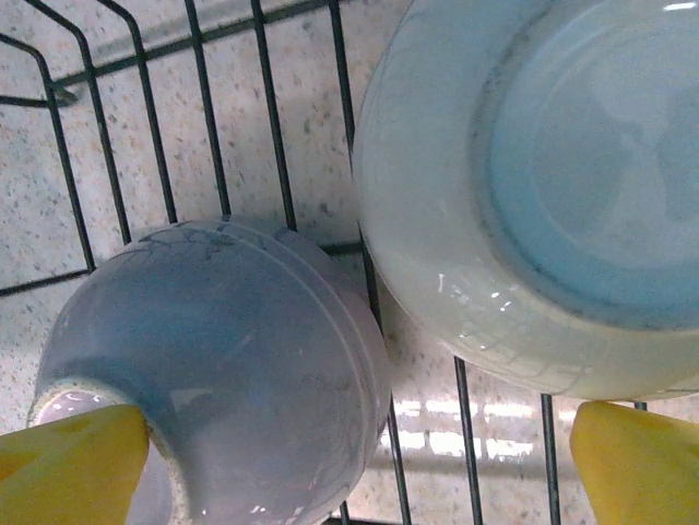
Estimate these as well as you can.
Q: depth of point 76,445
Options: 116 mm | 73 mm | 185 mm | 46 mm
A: 73 mm
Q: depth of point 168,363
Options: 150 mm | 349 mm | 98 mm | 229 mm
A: 98 mm
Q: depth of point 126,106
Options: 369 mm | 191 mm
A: 191 mm
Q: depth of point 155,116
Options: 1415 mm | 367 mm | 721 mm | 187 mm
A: 187 mm
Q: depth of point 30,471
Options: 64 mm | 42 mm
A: 64 mm
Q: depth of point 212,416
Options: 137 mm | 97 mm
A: 97 mm
